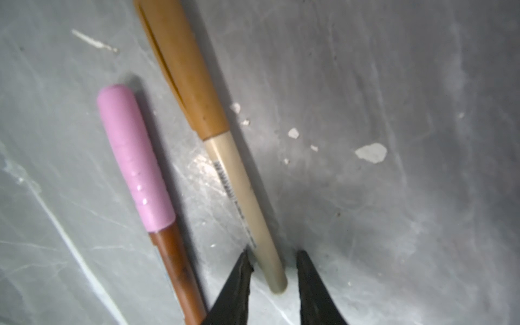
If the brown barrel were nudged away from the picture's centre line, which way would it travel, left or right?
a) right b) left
b)
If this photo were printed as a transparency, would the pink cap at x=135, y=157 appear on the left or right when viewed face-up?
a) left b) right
a)
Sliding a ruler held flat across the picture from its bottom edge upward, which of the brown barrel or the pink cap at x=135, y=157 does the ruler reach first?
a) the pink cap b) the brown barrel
b)
